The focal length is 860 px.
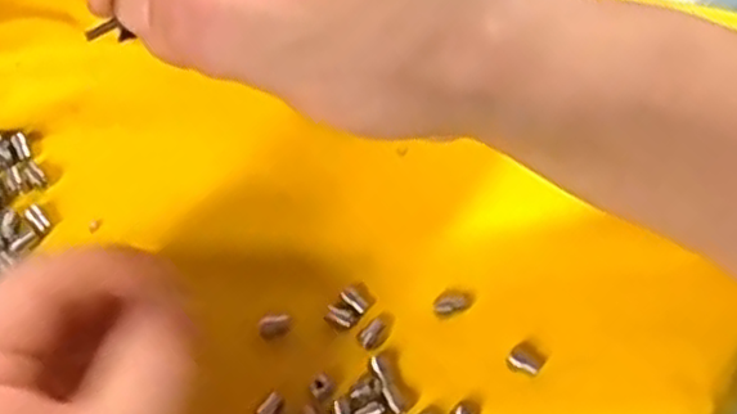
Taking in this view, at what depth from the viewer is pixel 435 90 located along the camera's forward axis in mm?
196

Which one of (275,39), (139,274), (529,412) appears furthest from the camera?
(529,412)

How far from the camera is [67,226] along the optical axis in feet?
1.00

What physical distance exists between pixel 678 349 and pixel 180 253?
0.17 m

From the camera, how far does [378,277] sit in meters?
0.30

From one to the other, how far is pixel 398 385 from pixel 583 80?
0.403 ft

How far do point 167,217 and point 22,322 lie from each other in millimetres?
102

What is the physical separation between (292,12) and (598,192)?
4.36 inches

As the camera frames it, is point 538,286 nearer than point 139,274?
No

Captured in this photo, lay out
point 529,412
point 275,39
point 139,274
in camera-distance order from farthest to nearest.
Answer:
point 529,412 > point 139,274 > point 275,39

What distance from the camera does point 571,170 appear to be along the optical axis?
0.792 feet

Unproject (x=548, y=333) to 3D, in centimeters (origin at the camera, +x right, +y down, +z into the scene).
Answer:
(5.9, 4.2, 28.9)

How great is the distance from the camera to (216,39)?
18.9 centimetres

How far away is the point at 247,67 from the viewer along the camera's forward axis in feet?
0.63

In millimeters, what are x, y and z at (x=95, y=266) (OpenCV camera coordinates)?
(-71, 16, 221)

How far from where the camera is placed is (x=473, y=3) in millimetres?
197

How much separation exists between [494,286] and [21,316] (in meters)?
0.15

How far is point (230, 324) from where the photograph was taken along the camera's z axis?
0.955ft

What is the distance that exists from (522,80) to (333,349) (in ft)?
0.41

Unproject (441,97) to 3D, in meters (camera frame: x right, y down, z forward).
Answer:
(0.017, -0.025, 0.198)

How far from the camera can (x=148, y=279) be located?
233 millimetres

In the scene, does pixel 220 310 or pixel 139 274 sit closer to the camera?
pixel 139 274

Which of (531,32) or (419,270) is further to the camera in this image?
(419,270)
